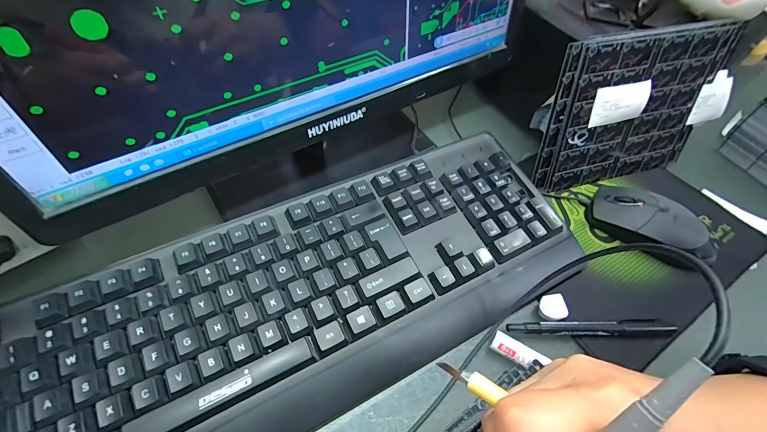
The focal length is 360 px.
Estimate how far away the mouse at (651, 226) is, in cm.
34.5
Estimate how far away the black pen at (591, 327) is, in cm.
28.9
